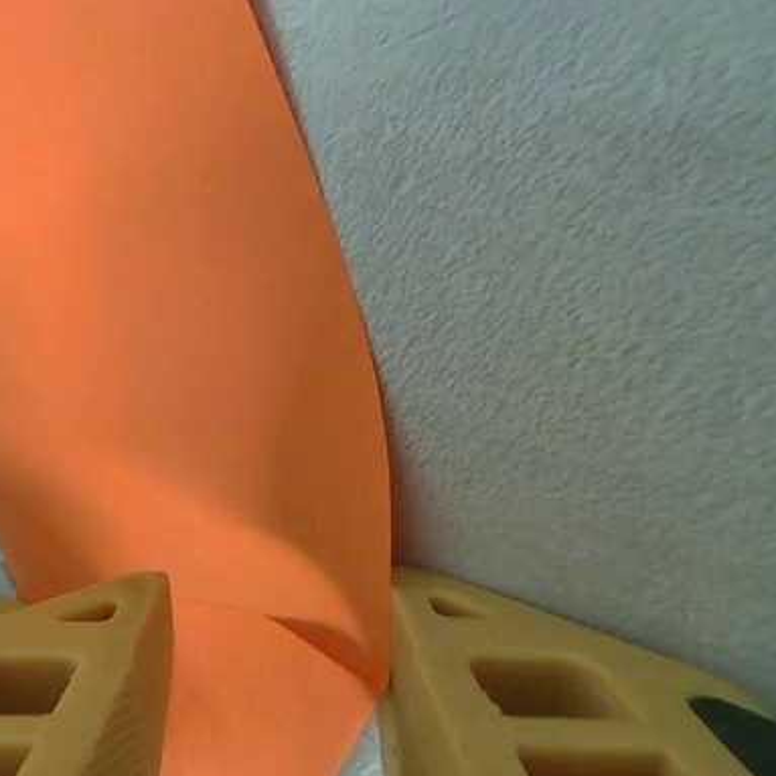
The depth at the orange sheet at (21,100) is 10 centimeters.
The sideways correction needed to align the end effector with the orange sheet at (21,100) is 3 centimeters to the left.
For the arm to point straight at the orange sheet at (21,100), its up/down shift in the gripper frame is 5 centimeters up.
